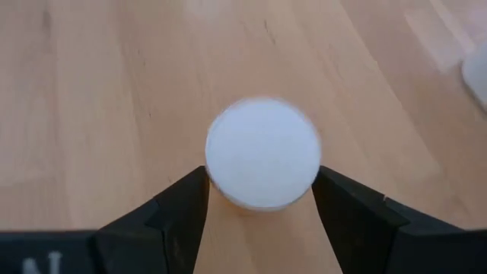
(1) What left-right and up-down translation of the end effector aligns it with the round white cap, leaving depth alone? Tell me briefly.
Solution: Adjust 0.1 inches left and 0.6 inches up.
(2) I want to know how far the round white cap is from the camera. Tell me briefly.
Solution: 3.9 inches, roughly.
